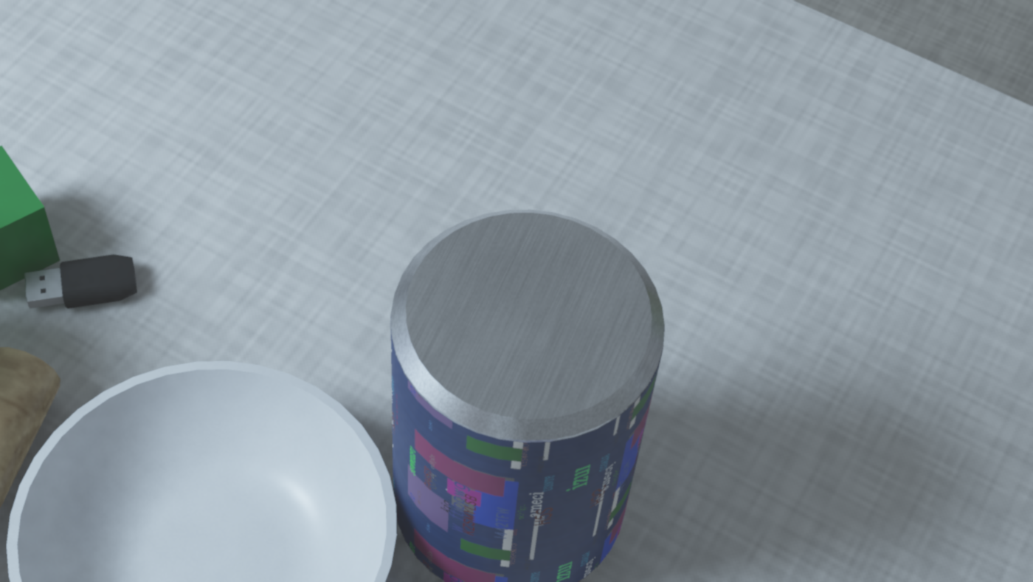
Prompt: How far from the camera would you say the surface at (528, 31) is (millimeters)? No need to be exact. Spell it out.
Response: six hundred sixty-one millimetres

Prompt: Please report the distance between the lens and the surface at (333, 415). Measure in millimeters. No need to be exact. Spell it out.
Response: five hundred thirty millimetres

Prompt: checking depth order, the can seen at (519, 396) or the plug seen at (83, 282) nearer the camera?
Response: the can

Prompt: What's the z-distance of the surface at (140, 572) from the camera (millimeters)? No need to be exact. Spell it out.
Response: five hundred twenty-four millimetres

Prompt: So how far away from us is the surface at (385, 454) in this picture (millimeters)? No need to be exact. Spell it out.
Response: five hundred fifty-five millimetres

